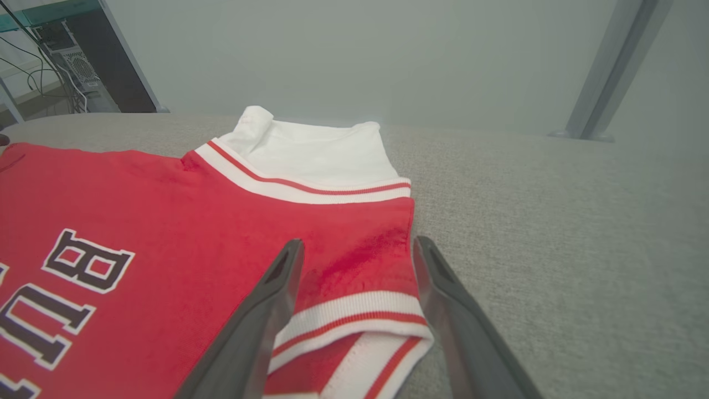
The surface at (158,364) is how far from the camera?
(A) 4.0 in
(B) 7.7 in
A
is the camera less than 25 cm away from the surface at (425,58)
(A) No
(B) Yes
A
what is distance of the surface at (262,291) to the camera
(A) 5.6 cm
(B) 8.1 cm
B
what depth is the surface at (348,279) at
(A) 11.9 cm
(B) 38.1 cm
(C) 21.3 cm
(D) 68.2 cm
A
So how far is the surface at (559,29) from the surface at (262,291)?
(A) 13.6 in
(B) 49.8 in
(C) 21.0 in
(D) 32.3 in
C
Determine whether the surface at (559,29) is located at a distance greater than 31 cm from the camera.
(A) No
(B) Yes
B
